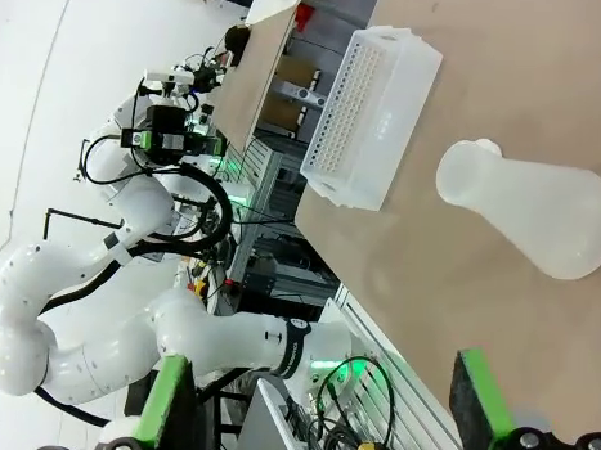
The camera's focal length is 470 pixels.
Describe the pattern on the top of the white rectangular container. A grid of small holes
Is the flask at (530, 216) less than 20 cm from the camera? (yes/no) No.
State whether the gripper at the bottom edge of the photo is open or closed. Open
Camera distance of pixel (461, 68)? Around 61.1 cm.
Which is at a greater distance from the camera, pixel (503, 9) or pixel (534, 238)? Pixel (503, 9).
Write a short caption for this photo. Robot arms beside a lab worktable
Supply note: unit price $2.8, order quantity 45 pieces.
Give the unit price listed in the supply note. The unit price is $2.8.
